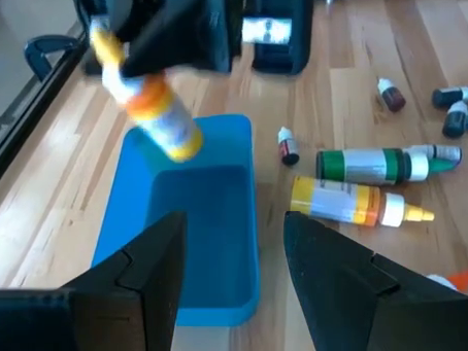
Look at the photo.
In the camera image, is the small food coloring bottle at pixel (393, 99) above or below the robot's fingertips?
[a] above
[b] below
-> a
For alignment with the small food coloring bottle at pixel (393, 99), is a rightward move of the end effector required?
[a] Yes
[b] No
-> a
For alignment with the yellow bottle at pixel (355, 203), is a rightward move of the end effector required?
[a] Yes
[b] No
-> a
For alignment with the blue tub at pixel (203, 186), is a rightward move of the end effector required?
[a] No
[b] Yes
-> a
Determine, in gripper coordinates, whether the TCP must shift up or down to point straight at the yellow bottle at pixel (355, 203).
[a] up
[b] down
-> b
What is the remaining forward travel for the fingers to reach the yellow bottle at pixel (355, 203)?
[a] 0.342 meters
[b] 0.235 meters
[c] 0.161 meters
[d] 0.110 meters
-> c
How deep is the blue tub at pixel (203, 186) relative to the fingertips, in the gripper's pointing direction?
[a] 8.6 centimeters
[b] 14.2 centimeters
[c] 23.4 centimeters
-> c
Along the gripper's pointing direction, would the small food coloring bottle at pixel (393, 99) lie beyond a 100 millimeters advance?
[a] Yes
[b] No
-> a
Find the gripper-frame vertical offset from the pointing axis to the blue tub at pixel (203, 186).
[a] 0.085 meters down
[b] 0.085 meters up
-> a
